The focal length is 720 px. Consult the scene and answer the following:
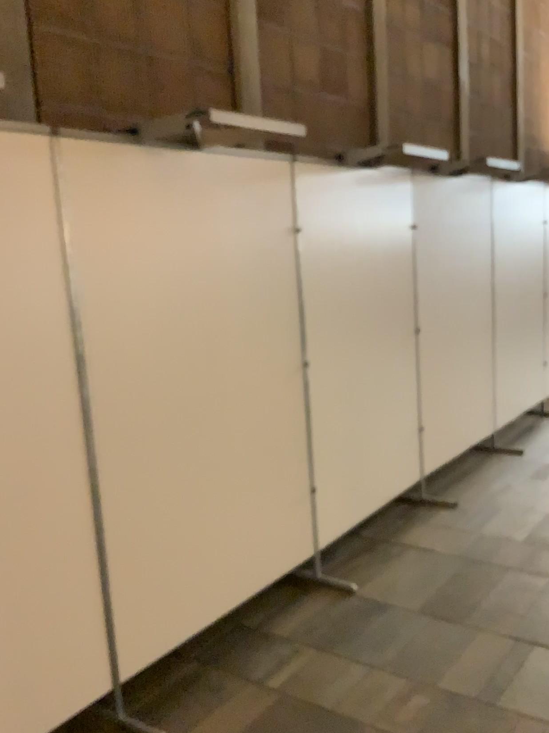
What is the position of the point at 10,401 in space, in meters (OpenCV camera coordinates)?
(-0.76, 0.10, 2.08)

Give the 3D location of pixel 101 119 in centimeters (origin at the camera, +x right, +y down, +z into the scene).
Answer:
(-63, -89, 262)

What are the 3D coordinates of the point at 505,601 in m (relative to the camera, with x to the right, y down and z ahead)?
(0.99, 1.01, 3.08)

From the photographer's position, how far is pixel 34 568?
2.17m

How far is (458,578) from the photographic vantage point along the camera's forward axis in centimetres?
332

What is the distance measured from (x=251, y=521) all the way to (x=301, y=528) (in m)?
0.39

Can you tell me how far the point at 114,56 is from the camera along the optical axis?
265 cm

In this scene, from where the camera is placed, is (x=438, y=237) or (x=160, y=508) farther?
(x=438, y=237)

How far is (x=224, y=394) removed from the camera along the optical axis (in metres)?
2.86

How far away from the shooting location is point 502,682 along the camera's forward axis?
2.53 metres

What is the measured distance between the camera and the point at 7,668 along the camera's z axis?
6.93 ft

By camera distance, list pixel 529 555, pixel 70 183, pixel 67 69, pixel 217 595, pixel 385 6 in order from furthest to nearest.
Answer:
pixel 385 6
pixel 529 555
pixel 217 595
pixel 67 69
pixel 70 183

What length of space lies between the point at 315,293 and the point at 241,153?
2.52 ft

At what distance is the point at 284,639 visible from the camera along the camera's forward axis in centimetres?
289

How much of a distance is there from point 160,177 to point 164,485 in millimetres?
1094

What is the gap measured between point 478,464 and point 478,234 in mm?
1567

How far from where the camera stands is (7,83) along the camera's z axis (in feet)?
7.47

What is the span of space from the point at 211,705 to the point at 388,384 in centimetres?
200

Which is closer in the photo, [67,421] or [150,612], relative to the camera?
[67,421]

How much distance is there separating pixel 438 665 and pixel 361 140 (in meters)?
2.83

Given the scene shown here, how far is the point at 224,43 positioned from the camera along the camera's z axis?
3.15 m

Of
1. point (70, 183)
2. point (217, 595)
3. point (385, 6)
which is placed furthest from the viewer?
point (385, 6)

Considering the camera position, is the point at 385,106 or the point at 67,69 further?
the point at 385,106
